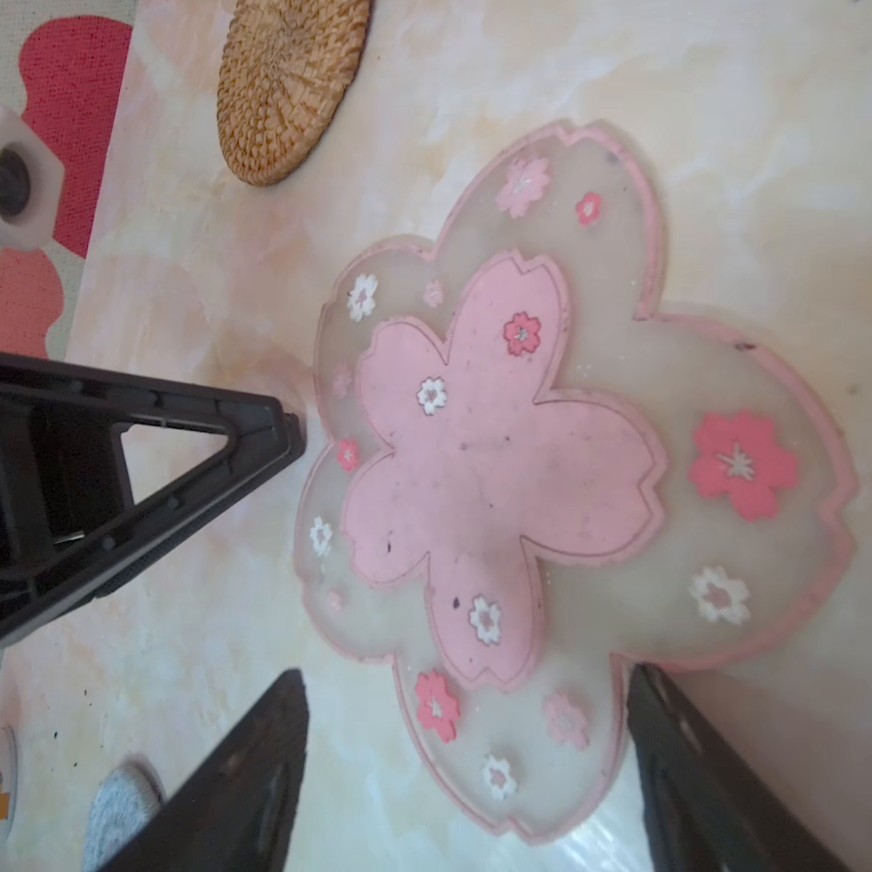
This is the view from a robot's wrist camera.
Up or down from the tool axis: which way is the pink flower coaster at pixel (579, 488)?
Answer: Up.
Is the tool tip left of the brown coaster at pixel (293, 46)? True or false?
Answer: False
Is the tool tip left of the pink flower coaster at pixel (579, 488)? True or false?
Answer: True
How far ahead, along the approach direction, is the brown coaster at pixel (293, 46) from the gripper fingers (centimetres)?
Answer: 18.5 centimetres.
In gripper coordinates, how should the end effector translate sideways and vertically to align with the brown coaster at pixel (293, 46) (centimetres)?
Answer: Left 7.2 centimetres, up 12.9 centimetres.
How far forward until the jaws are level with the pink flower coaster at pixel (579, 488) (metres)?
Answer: Approx. 0.030 metres.
